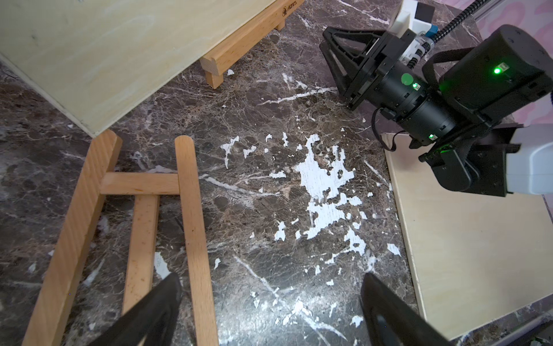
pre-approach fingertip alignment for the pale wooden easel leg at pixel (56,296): 16 cm to the left, 6 cm down
